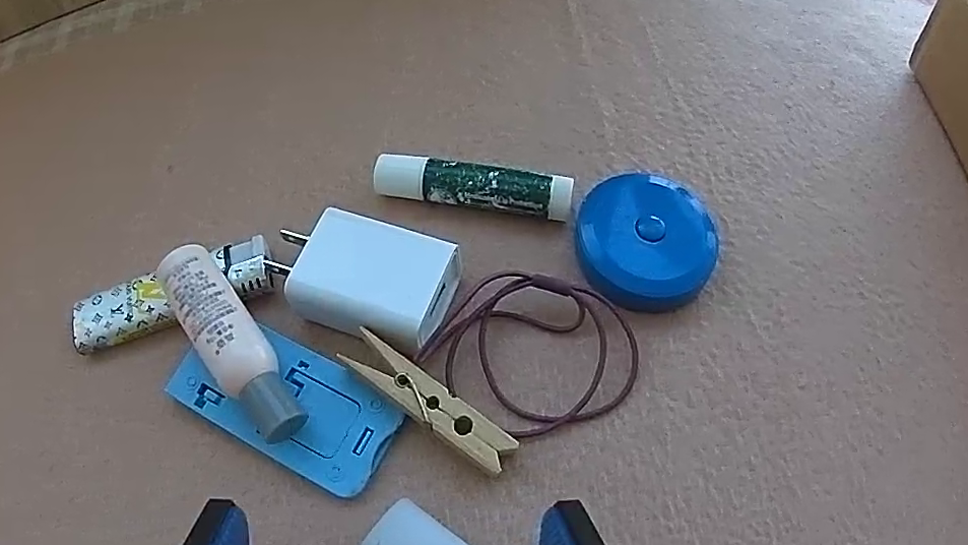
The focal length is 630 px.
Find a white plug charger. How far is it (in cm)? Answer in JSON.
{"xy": [368, 273], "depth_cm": 19.2}
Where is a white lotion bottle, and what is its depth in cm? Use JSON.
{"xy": [221, 327], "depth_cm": 18.8}
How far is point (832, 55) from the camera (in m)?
0.227
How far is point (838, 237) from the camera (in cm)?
19.3
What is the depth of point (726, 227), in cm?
20.3
